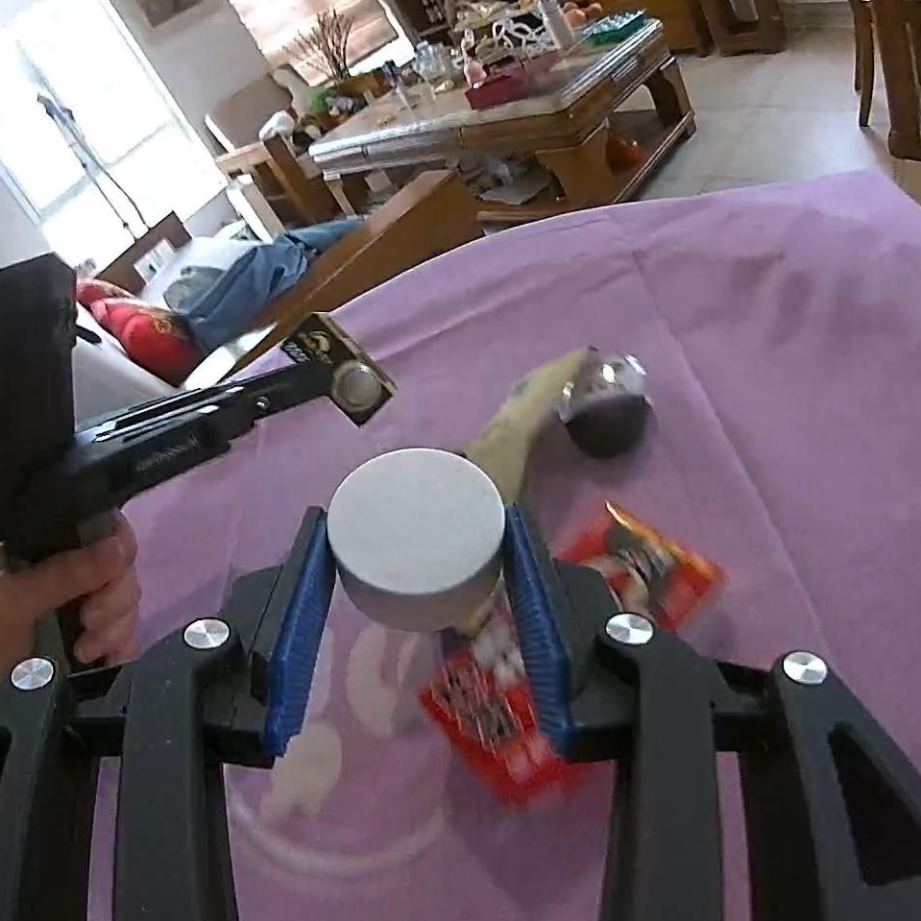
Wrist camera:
1.8 centimetres of clearance, enough for the white cap? (yes/no) Answer: no
What's the depth of the thin black wrapper in this frame? Answer: 25.7 centimetres
Estimate the camera's range to the purple tabletop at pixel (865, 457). Answer: 16.6 centimetres
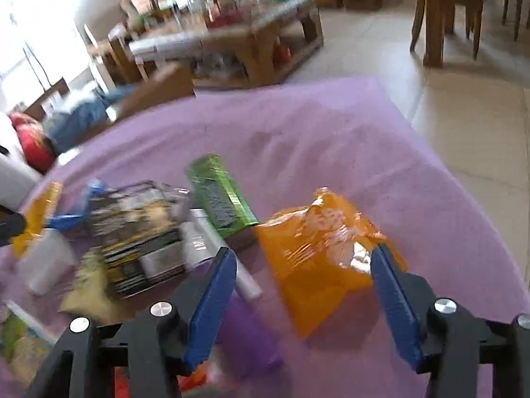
What's the depth of the green packet in this frame? Answer: 17.6 centimetres
Estimate the camera's range to the crumpled orange bag. Answer: 12.6 centimetres
